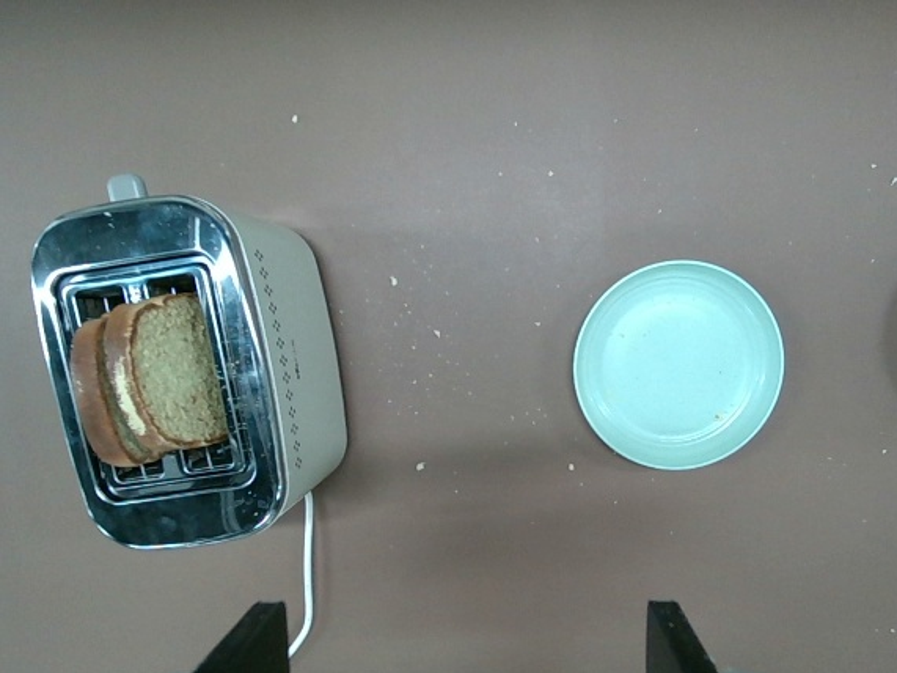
finger-to-bread slice at pixel <159, 353> gap:
33 cm
the toaster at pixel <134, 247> lateral side relative to the gripper:
Left
wrist frame vert delta from the gripper's centerline to the toaster:
Up by 13 cm
